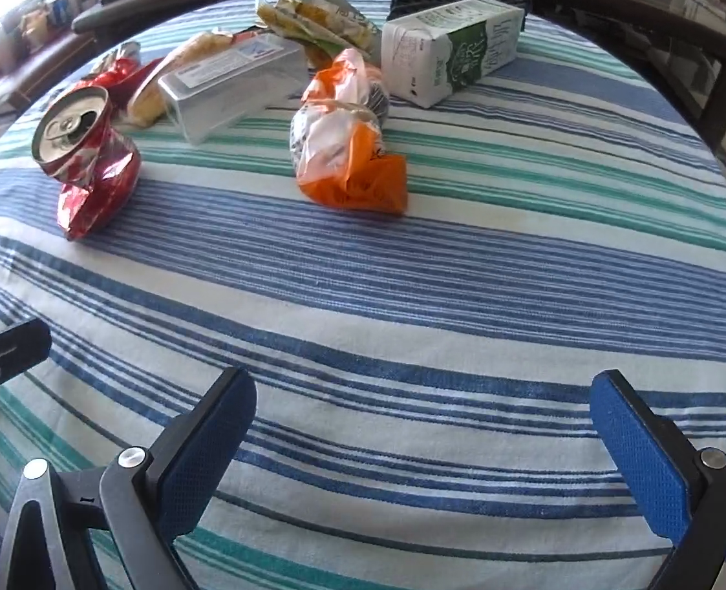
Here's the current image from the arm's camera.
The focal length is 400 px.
deeper of point (220, 142) and point (92, 150)	point (220, 142)
camera depth of point (128, 71)	25 cm
range to point (449, 209)	17 cm
closer: point (222, 396) or point (681, 168)	point (222, 396)
viewer distance to point (552, 247)	15 cm
est. distance point (552, 247) to point (449, 209)	5 cm
estimated 3D distance, point (220, 142) to point (128, 71)	15 cm
point (222, 396)–point (681, 168) distance	27 cm
